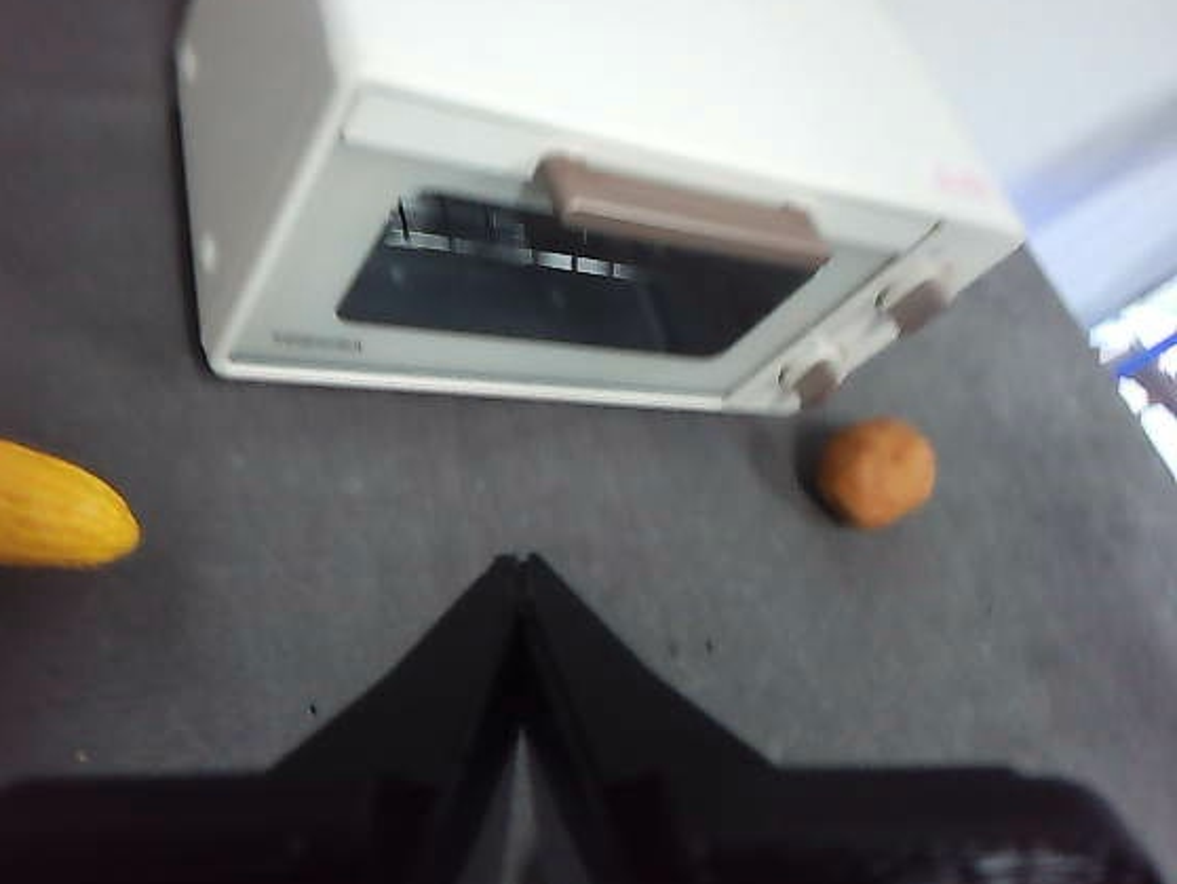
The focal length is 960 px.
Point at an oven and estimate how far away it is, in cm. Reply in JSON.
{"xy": [587, 180], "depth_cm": 34.6}
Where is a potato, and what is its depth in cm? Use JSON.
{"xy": [874, 473], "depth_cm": 57.1}
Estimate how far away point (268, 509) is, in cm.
42.8
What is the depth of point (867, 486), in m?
0.570
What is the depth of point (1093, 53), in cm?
104.2
